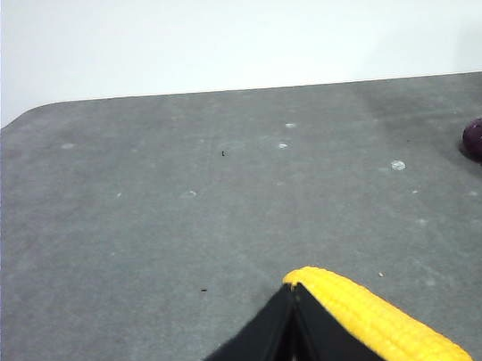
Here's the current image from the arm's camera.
Query: Give the two-axis move, ignoring depth, that centers the gripper on the corn cob at 384,324. [metres]
Result: right: 0.047, then down: 0.058
Query: Compute the distance along the gripper's forward axis from the finger tips to the corn cob at 384,324. [metres] Just the number.
Result: 0.075
